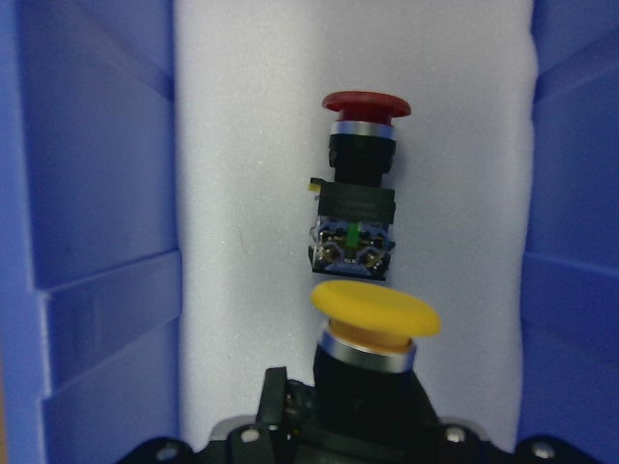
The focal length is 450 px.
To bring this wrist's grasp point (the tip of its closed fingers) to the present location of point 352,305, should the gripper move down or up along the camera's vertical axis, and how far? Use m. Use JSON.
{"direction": "up", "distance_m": 0.035}

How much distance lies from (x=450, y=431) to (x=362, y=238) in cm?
9.8

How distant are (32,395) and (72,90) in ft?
0.300

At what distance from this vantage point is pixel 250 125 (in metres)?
0.225

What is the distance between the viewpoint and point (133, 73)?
0.182m

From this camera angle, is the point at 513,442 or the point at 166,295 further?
the point at 513,442

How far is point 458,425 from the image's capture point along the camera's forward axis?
0.377ft

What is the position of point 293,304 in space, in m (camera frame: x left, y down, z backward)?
(0.010, 0.037, -0.232)

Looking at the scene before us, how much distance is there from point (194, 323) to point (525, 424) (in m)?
0.175

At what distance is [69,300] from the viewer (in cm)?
13.6

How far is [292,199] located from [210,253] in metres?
0.050

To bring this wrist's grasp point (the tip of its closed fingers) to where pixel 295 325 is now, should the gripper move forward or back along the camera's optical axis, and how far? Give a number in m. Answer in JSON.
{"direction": "forward", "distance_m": 0.072}

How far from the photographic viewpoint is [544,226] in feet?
0.687

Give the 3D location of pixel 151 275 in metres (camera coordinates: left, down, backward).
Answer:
(0.070, 0.018, -0.195)

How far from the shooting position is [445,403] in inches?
9.19

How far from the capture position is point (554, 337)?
19.8 cm

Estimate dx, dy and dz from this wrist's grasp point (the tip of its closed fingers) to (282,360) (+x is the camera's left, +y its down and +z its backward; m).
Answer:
(0.028, 0.008, -0.074)

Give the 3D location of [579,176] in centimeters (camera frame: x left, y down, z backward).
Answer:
(-10.9, -2.3, -18.2)

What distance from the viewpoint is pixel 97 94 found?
0.507ft

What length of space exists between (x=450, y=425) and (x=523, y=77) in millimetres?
177

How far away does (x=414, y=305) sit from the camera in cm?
14.3

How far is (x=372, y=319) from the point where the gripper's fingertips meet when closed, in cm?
4.2

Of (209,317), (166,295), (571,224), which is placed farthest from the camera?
(209,317)

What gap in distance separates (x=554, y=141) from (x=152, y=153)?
0.181 metres

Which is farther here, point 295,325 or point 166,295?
point 295,325

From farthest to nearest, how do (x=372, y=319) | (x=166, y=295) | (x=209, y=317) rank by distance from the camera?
(x=209, y=317)
(x=166, y=295)
(x=372, y=319)
